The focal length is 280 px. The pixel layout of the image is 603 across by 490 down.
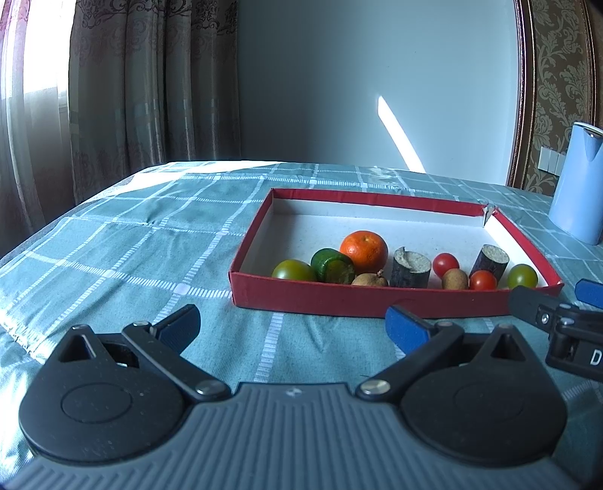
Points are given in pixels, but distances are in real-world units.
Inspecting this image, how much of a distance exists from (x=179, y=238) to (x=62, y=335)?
17.9 cm

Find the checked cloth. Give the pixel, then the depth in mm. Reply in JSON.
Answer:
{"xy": [113, 241], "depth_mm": 298}

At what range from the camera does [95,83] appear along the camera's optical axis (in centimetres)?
61.1

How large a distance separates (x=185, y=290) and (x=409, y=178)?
51.5 centimetres

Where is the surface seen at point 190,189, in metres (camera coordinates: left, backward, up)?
(0.179, -0.461, 0.086)

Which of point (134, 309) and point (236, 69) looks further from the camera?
point (236, 69)

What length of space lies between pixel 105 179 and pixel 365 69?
1064mm

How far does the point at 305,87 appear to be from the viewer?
1.10 metres

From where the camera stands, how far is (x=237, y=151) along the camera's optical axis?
132.2 centimetres

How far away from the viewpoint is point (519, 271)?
20.8cm

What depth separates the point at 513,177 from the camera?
811mm

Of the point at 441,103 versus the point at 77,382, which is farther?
the point at 441,103

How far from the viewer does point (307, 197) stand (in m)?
0.36

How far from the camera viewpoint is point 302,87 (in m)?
1.10

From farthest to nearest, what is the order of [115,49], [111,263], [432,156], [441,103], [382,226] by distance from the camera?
[432,156]
[441,103]
[115,49]
[382,226]
[111,263]

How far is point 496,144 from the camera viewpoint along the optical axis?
86.0cm

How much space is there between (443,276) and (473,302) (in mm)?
42

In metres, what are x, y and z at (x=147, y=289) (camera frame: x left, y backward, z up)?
(0.132, -0.227, -0.046)
